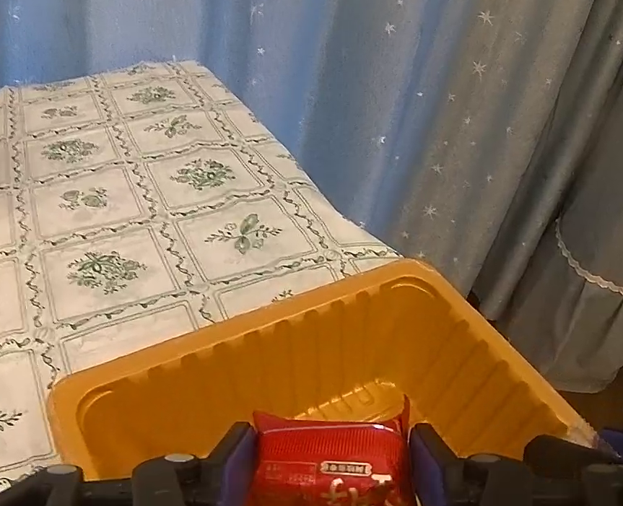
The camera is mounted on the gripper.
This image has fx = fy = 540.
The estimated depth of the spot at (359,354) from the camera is twenty-nine centimetres.
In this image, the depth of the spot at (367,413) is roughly twenty-nine centimetres.
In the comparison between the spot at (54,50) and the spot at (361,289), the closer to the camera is the spot at (361,289).
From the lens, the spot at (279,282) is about thirty-five centimetres away.
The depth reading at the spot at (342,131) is eighty-nine centimetres.
